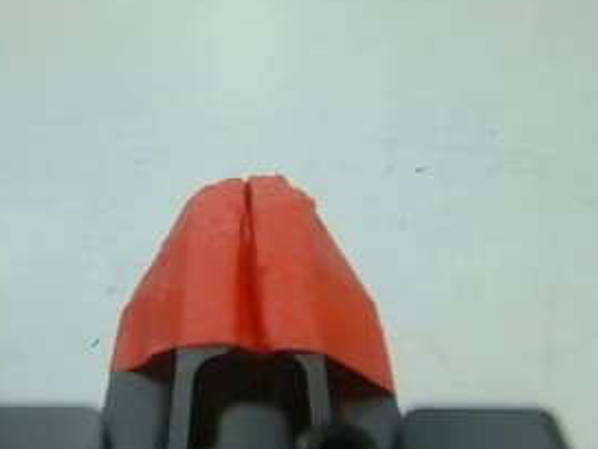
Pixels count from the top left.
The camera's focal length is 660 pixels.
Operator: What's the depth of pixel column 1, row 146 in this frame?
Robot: approx. 28.5 centimetres
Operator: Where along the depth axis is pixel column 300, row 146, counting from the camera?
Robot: approx. 27.2 centimetres
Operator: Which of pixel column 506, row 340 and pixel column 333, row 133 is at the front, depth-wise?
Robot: pixel column 506, row 340
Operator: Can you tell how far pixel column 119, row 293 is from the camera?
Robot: approx. 20.6 centimetres
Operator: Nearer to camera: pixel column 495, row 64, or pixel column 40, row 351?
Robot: pixel column 40, row 351
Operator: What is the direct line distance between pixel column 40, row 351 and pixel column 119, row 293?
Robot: approx. 3.0 centimetres
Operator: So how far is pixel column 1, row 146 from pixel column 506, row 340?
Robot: approx. 22.5 centimetres
